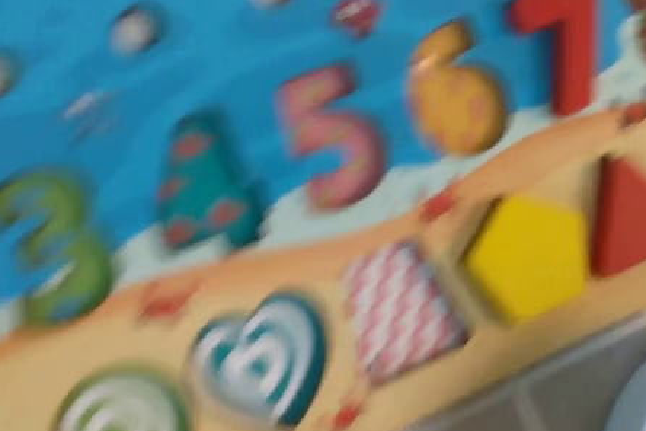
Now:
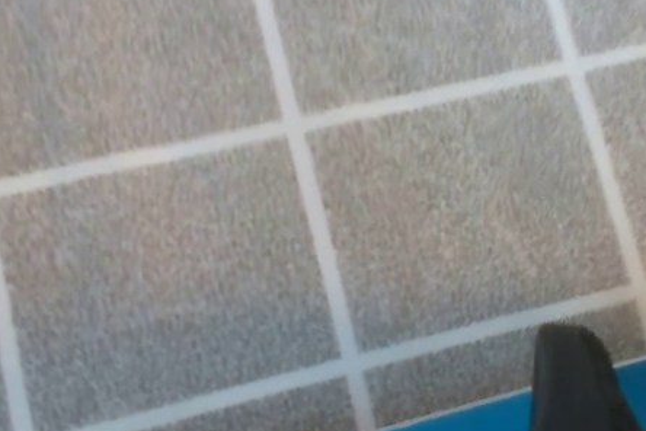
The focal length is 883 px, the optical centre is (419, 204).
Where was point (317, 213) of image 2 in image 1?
out of view
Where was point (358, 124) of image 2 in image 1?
out of view
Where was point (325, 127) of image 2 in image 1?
out of view
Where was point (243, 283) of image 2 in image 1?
out of view
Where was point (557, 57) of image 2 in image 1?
out of view
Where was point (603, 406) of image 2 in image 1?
on the gripper
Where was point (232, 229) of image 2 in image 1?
out of view
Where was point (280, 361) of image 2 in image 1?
out of view
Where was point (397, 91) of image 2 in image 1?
out of view
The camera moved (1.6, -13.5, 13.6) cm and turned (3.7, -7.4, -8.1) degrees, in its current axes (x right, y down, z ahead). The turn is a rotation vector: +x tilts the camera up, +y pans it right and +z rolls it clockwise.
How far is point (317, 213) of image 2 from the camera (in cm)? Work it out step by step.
Match in image 1: out of view, so can't triangulate
Depth by eye ≈ 13.9 cm
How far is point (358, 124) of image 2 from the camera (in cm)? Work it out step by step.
Match in image 1: out of view, so can't triangulate
Depth by eye ≈ 14.2 cm
